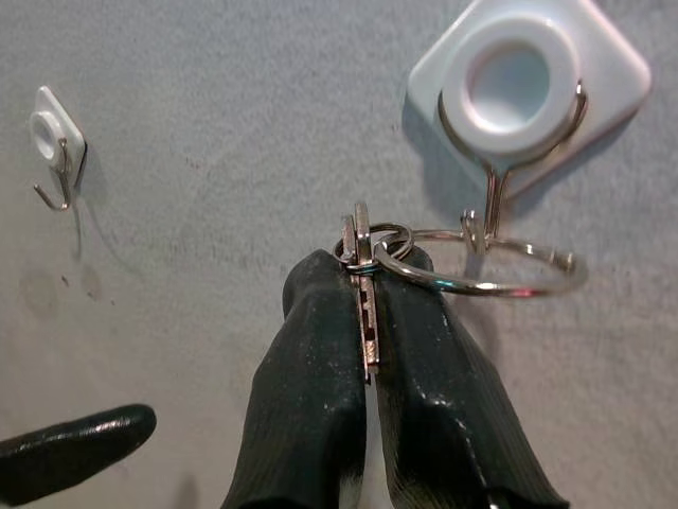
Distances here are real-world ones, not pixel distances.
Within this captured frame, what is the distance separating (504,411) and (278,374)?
1.27 inches

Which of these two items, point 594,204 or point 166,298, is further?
point 166,298

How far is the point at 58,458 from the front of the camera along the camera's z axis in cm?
19.1

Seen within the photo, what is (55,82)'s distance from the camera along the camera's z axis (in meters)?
0.205

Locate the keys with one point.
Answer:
(362,286)

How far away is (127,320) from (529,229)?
0.220 m

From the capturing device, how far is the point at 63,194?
0.239 m

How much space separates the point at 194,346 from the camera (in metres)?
0.214

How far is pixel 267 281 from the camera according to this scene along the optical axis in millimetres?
173

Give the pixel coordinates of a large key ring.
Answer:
(481, 265)

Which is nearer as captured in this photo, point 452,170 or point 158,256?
point 452,170

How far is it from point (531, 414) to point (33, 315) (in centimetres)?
37.0

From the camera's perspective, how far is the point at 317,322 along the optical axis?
69 mm

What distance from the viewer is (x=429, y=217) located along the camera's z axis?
0.406 ft

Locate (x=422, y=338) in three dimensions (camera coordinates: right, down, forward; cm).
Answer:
(1.3, 1.4, 6.7)

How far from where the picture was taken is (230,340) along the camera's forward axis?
197 mm

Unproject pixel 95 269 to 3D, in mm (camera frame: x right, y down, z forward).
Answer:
(-141, 11, 248)

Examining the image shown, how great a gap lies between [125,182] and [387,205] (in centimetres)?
13.6

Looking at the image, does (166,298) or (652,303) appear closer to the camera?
(652,303)
